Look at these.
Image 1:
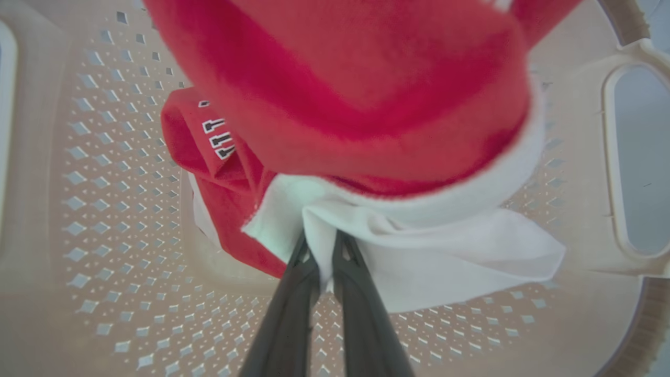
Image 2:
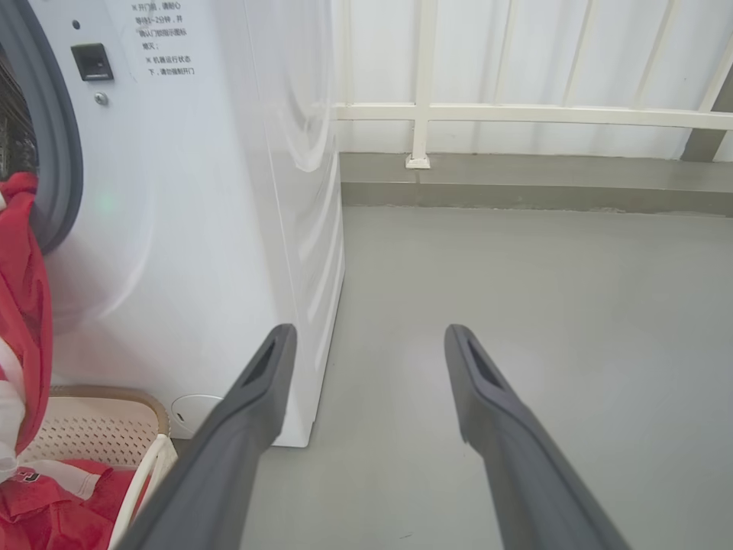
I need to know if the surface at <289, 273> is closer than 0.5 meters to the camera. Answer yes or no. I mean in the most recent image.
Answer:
yes
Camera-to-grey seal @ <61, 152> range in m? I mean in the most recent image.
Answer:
0.275
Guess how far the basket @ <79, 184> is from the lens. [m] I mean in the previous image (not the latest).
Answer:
0.133
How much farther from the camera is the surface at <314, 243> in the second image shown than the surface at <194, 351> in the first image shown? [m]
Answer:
0.359
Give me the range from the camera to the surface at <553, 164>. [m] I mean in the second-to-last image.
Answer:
0.138
